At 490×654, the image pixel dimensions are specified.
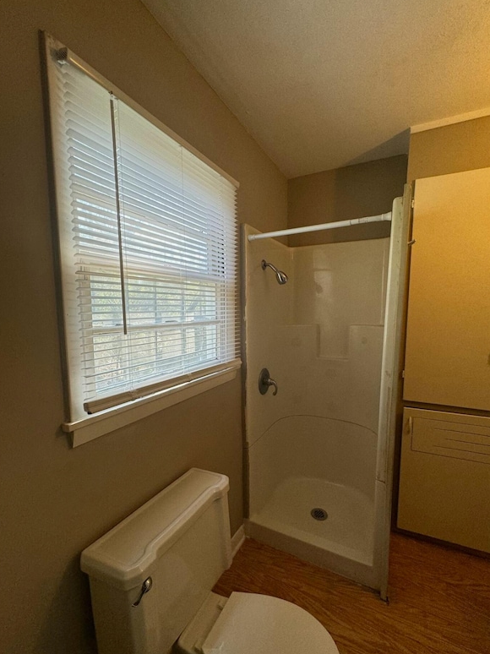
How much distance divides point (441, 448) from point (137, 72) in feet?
7.81

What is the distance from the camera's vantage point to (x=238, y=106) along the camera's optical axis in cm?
158

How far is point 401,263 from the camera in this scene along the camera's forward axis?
127 centimetres

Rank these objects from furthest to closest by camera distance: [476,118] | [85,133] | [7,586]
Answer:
[476,118], [85,133], [7,586]

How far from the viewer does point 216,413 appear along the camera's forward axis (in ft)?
4.90

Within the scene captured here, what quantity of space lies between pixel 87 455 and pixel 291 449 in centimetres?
182

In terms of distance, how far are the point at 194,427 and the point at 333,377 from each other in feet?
4.31

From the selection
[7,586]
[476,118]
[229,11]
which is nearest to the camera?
[7,586]

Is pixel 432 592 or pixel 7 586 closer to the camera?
pixel 7 586

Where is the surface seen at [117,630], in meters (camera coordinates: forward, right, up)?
(0.78, -0.36, -0.87)

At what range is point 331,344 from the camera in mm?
2283

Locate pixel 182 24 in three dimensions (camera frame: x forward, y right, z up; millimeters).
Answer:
(1132, -239, 1148)

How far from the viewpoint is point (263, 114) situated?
5.39 feet

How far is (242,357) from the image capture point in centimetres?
174

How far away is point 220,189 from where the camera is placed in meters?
1.50

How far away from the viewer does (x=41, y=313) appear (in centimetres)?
75

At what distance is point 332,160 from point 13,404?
7.88 feet

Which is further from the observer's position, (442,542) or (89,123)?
(442,542)

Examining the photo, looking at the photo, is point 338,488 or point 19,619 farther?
point 338,488

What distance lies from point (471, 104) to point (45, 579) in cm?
274

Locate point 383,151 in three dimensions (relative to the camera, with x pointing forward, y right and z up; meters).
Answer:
(2.07, 0.98, 1.23)

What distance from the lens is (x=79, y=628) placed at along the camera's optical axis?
0.83 metres

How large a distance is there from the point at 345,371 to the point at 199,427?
1312mm
